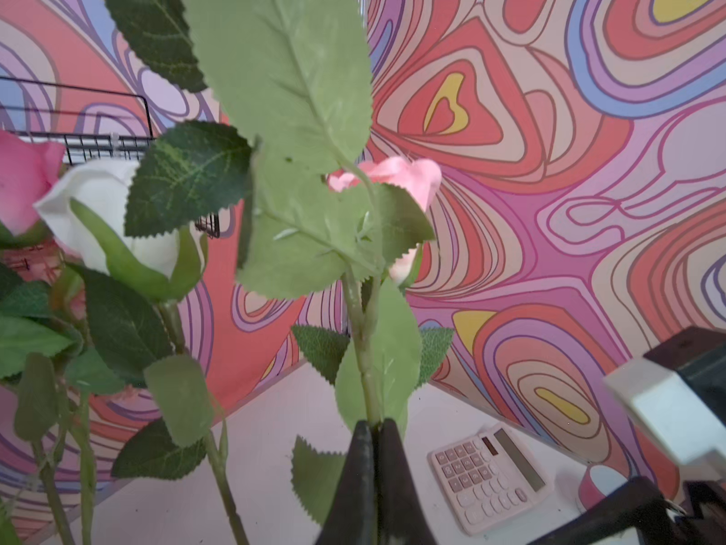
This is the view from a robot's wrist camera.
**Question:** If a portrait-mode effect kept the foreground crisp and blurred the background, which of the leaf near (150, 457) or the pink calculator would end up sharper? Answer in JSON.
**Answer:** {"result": "the leaf"}

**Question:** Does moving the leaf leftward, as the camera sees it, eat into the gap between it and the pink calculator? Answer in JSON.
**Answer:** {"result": "no"}

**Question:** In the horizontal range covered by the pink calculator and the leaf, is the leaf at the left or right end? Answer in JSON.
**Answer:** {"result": "left"}

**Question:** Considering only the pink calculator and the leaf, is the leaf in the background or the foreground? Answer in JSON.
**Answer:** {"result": "the foreground"}

